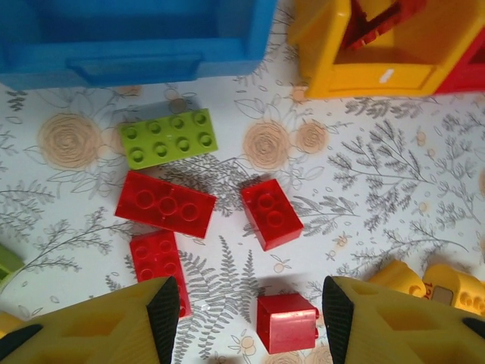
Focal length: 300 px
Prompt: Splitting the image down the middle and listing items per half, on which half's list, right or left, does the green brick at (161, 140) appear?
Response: left

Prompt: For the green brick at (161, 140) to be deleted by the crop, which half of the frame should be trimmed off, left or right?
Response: left

